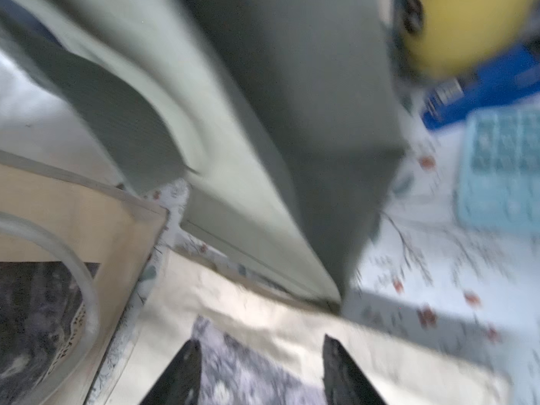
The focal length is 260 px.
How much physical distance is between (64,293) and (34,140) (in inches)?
8.65

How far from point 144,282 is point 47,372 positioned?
13.0 centimetres

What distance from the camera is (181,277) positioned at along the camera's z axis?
34.8 centimetres

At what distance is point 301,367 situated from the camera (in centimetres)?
24.6

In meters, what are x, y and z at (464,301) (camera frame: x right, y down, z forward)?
(0.172, 0.082, 0.230)

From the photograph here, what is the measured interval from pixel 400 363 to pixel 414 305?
0.207ft

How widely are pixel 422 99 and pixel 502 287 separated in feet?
0.682

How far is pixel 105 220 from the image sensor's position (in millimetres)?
328

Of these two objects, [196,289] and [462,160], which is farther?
[196,289]

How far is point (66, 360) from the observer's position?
28.5 cm

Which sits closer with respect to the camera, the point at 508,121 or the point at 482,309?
the point at 482,309

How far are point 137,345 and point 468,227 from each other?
1.325 ft

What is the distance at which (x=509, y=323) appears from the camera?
21.4cm

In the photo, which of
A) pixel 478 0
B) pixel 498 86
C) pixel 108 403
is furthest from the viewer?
pixel 108 403

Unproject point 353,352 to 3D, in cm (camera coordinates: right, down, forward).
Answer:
(7.1, 12.0, 21.9)

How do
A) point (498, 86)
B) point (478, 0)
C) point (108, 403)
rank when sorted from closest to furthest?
point (478, 0)
point (498, 86)
point (108, 403)

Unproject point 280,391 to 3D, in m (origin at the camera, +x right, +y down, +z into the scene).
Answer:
(0.009, 0.171, 0.247)

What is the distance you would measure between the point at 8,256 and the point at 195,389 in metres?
0.272

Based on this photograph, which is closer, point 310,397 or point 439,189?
point 310,397

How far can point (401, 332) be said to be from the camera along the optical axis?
9.34 inches

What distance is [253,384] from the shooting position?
0.258 meters

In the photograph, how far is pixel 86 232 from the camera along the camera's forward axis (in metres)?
0.301

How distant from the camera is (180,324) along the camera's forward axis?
320 mm
